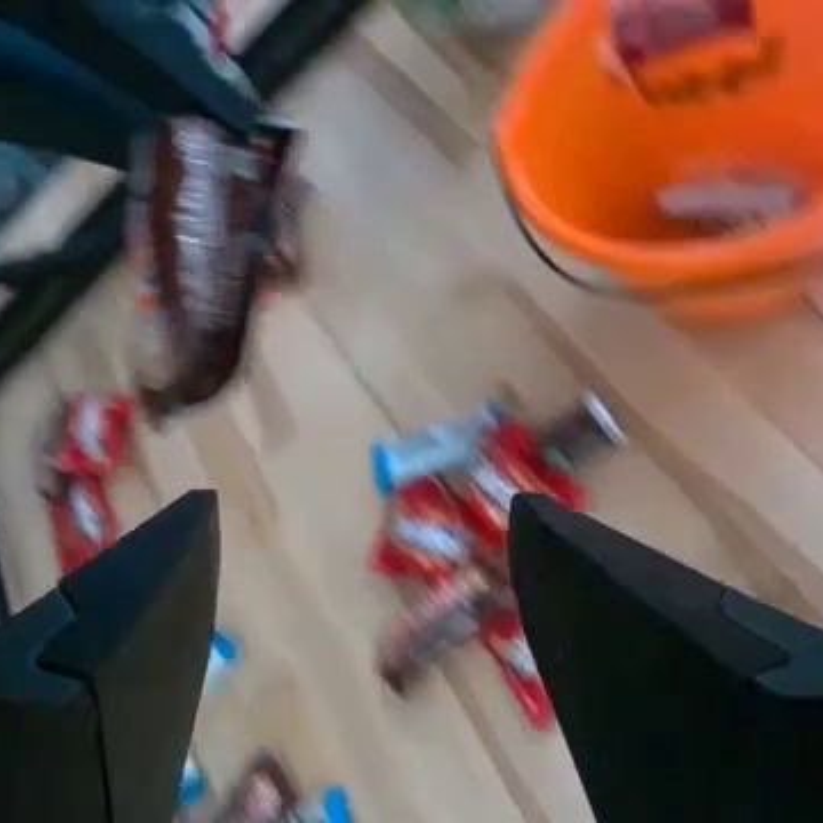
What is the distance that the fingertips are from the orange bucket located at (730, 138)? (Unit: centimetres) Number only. 40.1
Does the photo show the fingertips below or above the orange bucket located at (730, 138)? below
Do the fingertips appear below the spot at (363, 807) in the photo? no
